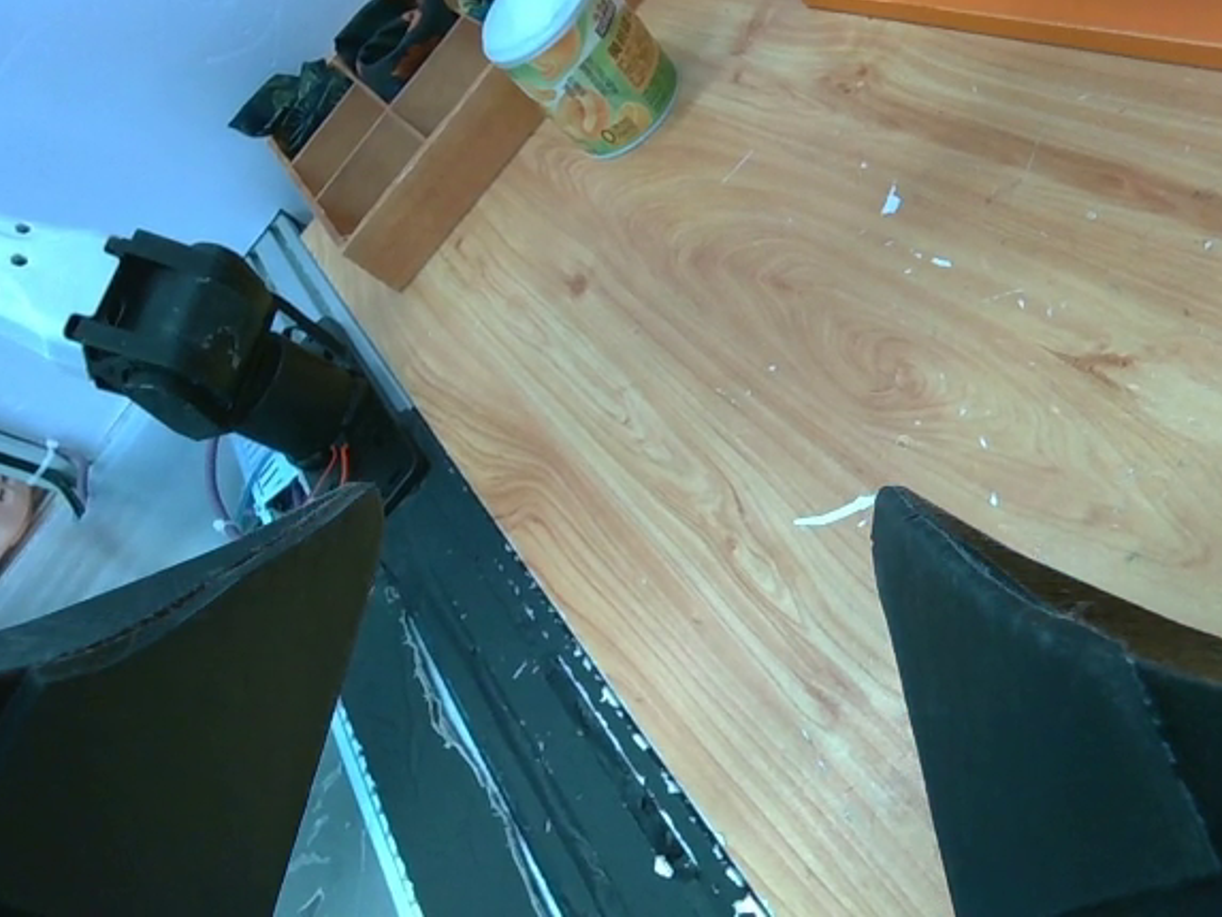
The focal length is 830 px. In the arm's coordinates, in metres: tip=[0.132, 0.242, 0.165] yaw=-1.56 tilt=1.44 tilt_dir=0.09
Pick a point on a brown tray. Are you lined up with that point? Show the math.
Brown tray: at (444, 152)
Spot straight below the gripper: (915, 680)
Offset right in the image ≈ -0.231 m
Offset up in the image ≈ 0.346 m
Image right, in the arm's axes = (cos(yaw), sin(yaw)) = (cos(-1.56), sin(-1.56)) = (0.011, -1.000)
Image up, in the arm's axes = (-sin(yaw), cos(yaw)) = (1.000, 0.011)
Move = offset right * image right + offset up * image up = -0.231 * (0.011, -1.000) + 0.346 * (1.000, 0.011) = (0.343, 0.235) m
Target = tip + move = (0.132, 0.242) + (0.343, 0.235) = (0.475, 0.477) m
Distance to move = sqrt(0.343^2 + 0.235^2) = 0.416 m
Lined up (within 0.02 m)? 0.416 >= 0.02, so no
